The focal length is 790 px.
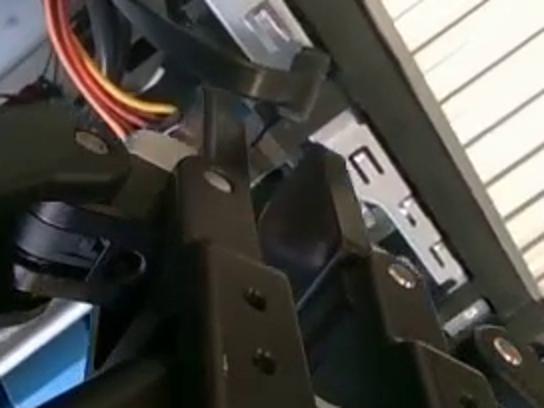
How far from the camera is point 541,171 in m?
0.503

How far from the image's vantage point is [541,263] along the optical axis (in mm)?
566

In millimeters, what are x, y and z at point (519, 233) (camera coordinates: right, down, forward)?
(164, 19, 534)

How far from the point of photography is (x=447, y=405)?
0.091 metres

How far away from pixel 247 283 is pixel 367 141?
0.322ft

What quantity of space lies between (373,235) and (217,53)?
0.094m

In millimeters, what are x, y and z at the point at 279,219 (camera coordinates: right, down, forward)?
(1, 3, 151)

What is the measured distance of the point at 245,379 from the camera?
79mm

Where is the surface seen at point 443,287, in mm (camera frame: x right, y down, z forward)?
(50, 24, 237)

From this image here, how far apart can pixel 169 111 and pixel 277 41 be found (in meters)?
0.034

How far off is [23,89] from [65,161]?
0.737 feet

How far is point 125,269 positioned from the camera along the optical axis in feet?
0.358

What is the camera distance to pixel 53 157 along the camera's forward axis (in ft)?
0.331

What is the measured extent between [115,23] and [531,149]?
1.151ft

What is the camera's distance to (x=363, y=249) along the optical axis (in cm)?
12.8

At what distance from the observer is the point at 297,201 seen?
0.148 metres

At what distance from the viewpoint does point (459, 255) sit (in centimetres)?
22.6

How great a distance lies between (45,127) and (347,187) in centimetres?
6.0

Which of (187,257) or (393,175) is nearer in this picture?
(187,257)
